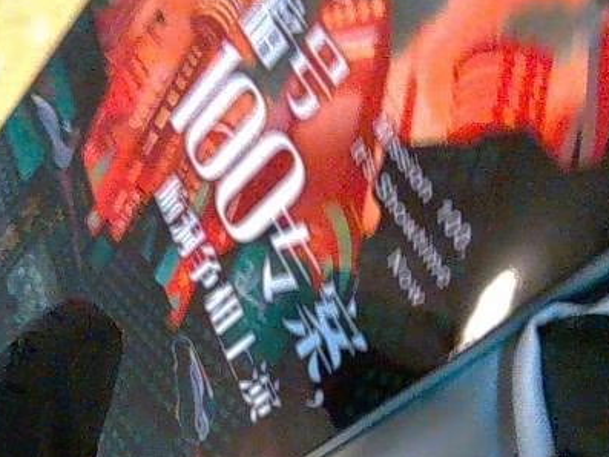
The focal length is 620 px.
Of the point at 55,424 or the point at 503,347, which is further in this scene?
the point at 503,347

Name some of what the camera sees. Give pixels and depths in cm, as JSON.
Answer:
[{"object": "book", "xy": [292, 220], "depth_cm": 12.4}]

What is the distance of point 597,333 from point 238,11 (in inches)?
3.87

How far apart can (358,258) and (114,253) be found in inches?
3.04

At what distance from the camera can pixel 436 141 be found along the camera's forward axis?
105 millimetres

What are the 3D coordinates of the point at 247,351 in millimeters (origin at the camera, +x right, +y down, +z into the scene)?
(-12, 26, 129)

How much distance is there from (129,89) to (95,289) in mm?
54

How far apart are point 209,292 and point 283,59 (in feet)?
0.17

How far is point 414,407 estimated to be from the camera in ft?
0.36

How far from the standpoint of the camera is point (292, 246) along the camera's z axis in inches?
4.86

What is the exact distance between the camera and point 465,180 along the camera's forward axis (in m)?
0.10

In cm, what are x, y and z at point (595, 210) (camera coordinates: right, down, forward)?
(4.2, -0.2, 9.1)

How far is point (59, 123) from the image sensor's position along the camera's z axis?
0.606 feet

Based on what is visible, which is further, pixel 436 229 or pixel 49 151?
pixel 49 151

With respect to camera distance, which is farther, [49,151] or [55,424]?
[49,151]

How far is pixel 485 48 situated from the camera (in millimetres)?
102

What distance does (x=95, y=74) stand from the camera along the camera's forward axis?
0.17 meters

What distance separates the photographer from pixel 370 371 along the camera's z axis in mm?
110
